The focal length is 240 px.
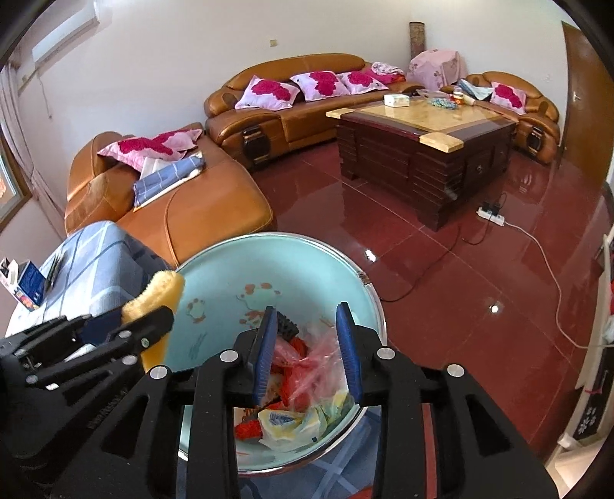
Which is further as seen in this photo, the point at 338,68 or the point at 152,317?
the point at 338,68

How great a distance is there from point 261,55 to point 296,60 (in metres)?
0.404

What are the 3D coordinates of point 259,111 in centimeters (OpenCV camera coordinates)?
(-34.2, -108.5, 157.6)

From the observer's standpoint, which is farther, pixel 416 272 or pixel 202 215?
pixel 416 272

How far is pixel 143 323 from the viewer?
0.110 meters

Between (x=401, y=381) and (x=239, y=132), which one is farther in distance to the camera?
(x=239, y=132)

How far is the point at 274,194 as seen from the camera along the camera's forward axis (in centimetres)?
149.5

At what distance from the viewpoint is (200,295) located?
25.3 centimetres

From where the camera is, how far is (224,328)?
0.956ft

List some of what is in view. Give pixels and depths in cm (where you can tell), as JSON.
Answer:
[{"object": "blue-and-white carton", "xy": [25, 286]}, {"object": "white-and-yellow packet", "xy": [286, 422], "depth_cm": 18.1}, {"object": "round pale-turquoise enamel basin", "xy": [238, 269], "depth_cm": 26.4}, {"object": "sponge", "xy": [157, 299], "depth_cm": 14.3}]

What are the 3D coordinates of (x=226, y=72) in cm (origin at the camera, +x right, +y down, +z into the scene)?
(-81.7, -188.3, 186.6)

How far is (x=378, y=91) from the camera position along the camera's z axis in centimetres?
189.3

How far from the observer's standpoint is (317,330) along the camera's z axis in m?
0.307

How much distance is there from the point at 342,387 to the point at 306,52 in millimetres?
3127

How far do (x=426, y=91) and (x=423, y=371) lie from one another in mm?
1946

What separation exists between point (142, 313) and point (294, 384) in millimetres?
161

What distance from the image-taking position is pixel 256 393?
0.065m

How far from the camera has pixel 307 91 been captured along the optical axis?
1.848 metres
